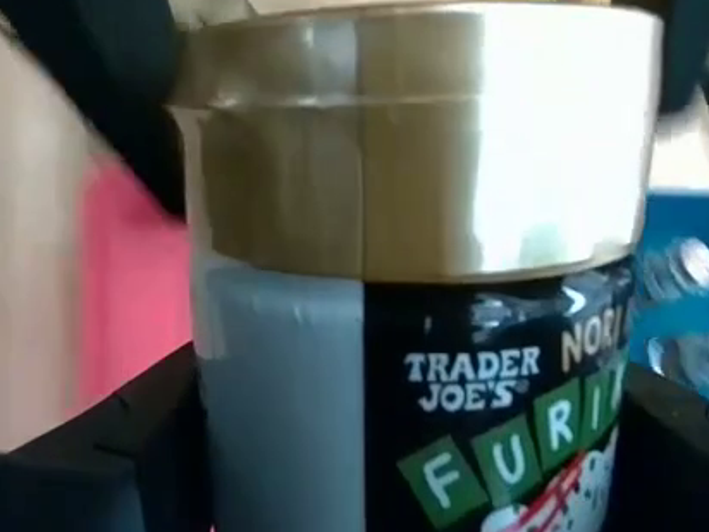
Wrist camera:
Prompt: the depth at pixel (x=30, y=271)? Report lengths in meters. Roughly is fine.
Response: about 0.28 meters

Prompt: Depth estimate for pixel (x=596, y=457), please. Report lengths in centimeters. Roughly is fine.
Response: about 7 centimeters

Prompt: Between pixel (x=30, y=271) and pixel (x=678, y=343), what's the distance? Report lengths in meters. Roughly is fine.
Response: about 0.42 meters

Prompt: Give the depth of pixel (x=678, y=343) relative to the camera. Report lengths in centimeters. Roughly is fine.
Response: about 40 centimeters

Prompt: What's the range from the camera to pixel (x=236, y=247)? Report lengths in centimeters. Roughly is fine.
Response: about 6 centimeters

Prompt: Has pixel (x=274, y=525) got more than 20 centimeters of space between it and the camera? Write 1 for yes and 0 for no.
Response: 0

